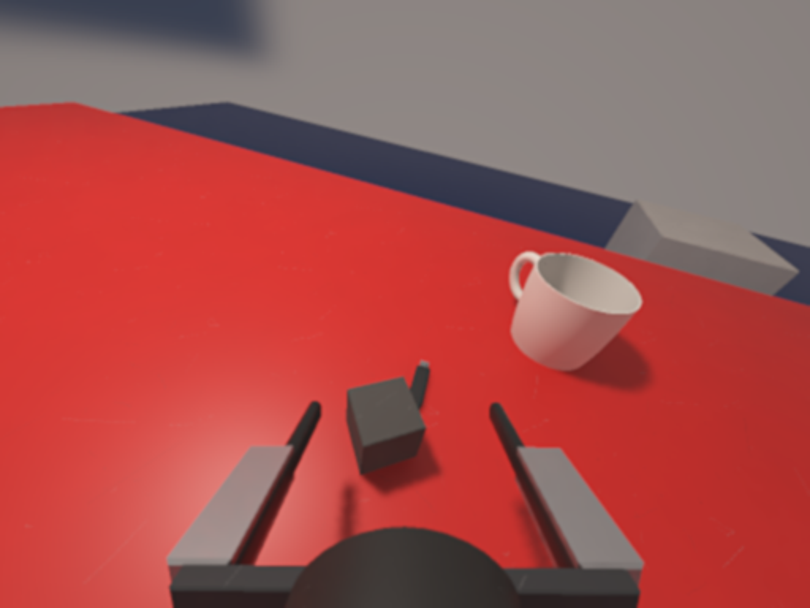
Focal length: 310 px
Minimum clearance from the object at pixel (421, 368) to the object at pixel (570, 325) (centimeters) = 9.6
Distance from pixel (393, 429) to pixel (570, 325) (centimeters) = 16.9
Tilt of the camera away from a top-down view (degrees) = 51
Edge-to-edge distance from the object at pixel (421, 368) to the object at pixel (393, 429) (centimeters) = 0.7
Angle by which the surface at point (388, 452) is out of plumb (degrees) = 0
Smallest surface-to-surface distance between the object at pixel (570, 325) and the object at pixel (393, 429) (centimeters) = 13.6
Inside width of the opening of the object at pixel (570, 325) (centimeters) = 8.6
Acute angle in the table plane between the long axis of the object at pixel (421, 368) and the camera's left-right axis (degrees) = 76
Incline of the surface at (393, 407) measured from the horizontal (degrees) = 0
